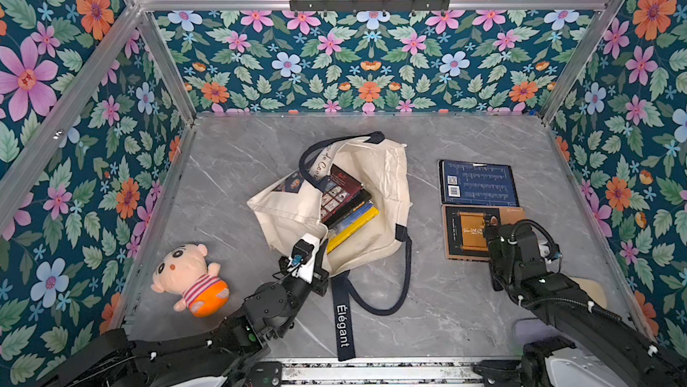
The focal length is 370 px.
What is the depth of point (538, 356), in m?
0.658
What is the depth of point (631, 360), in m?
0.469
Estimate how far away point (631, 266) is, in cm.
92.1
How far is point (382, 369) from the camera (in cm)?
77.3
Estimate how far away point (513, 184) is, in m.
1.037
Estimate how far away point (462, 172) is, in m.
1.044
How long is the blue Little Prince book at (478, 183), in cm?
20.6
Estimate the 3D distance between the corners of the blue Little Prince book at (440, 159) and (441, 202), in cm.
12.7
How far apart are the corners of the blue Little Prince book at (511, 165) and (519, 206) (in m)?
0.125
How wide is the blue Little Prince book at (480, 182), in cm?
12.7
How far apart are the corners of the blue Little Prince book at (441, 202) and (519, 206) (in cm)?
20.6
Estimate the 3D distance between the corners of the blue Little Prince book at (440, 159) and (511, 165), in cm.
20.4
